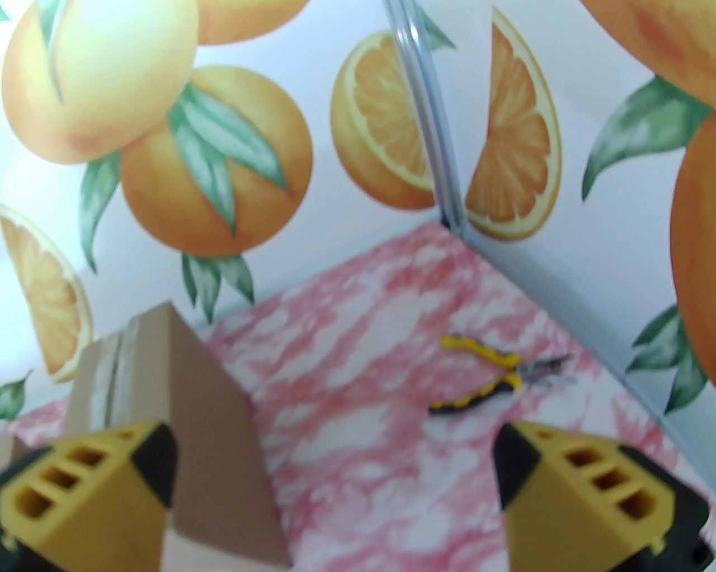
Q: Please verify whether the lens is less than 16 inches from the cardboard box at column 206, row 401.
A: Yes
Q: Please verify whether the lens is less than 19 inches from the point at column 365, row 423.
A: Yes
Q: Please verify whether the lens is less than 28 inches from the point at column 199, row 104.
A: Yes
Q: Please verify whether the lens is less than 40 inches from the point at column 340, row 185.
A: Yes
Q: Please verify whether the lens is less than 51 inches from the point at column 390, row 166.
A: Yes
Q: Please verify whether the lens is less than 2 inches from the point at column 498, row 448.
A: No
